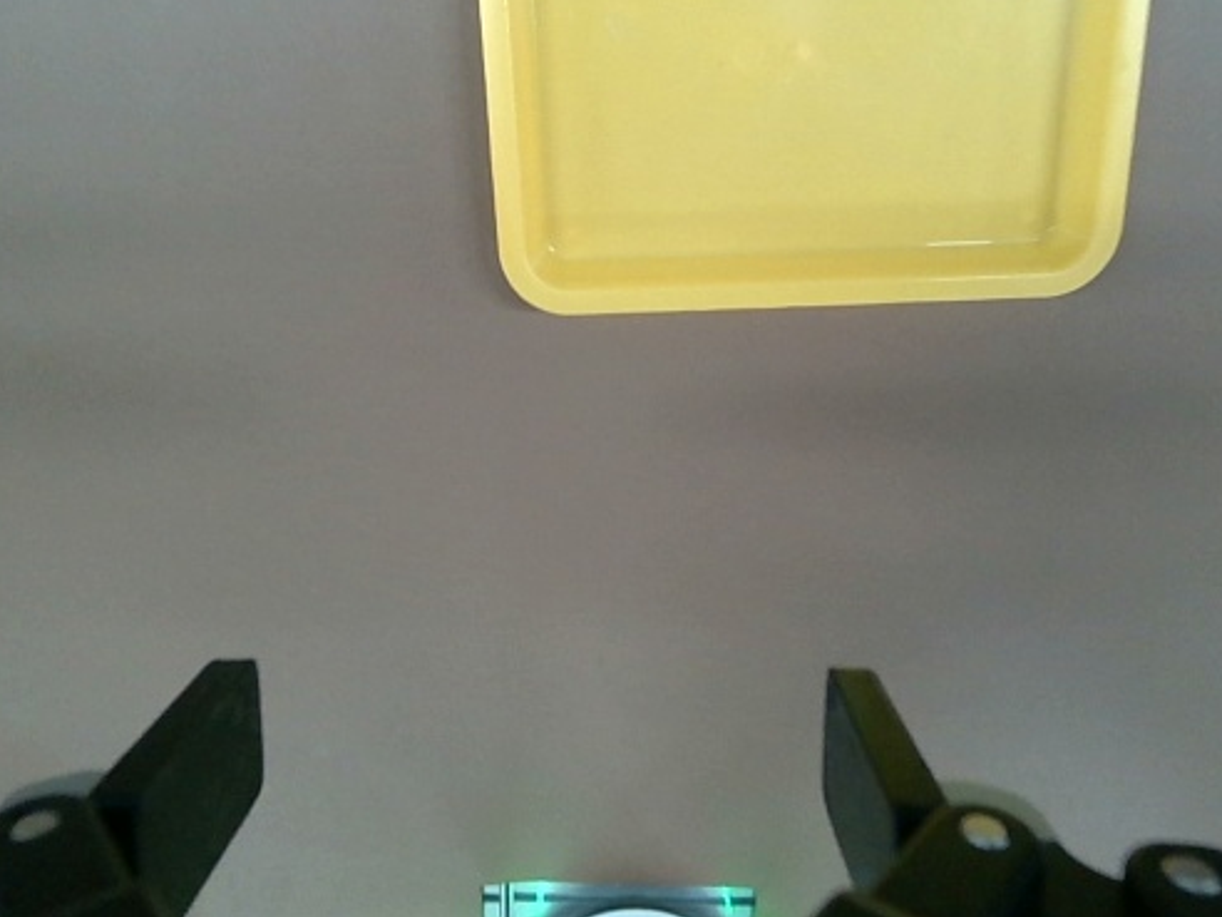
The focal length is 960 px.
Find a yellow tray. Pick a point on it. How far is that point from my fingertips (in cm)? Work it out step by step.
Where the fingertips would meet: pixel (551, 684), depth ≈ 16.4 cm
Yellow tray: pixel (815, 8), depth ≈ 50.3 cm
Ahead = object depth - fingertip depth = 50.3 - 16.4 = 33.9 cm
Right of the fingertips ≈ 11.6 cm
Down from the fingertips ≈ -23.0 cm
Total distance = sqrt(ahead^2 + right^2 + down^2) = sqrt(33.9^2 + 11.6^2 + (-23.0)^2) = 42.6 cm
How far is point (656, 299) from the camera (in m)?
0.53
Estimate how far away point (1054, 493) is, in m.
0.58
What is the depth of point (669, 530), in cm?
59.3
